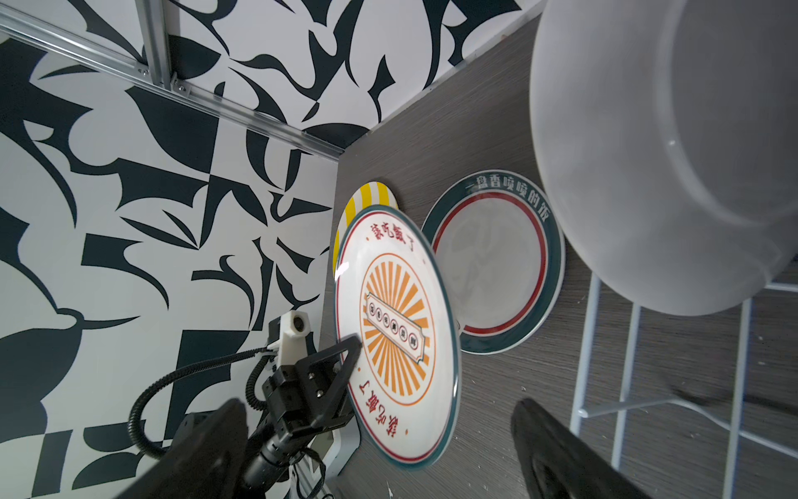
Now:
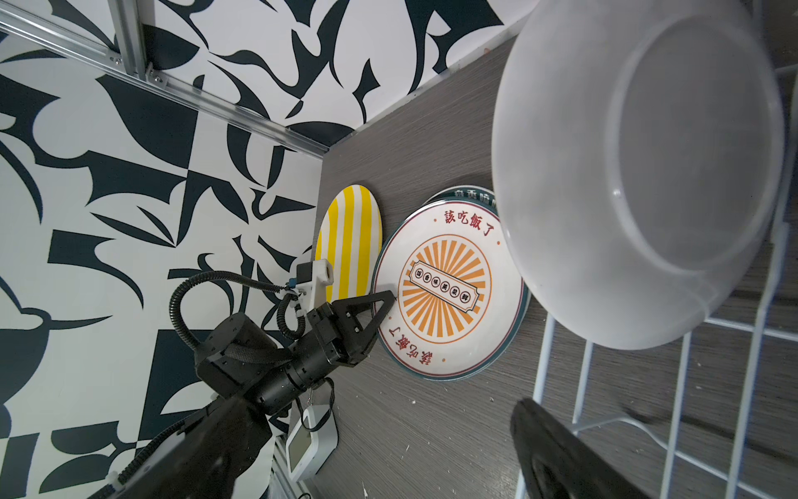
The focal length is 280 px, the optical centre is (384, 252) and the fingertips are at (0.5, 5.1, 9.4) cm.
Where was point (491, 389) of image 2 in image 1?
[522, 378]
